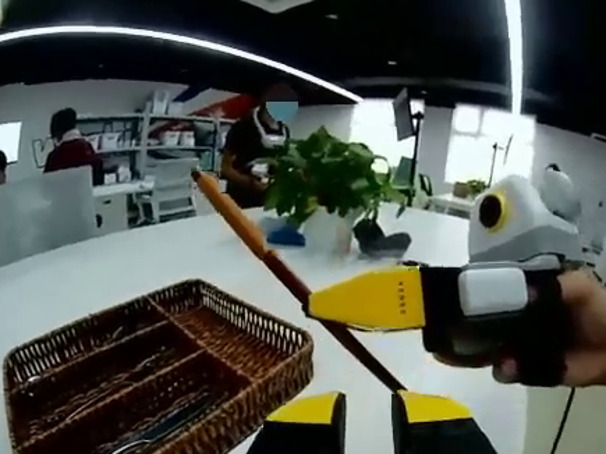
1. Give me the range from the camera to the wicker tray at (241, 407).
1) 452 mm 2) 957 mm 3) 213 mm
3)
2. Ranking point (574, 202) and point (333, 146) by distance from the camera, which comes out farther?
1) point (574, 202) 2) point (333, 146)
2)
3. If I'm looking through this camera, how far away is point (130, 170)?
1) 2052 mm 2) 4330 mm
2)
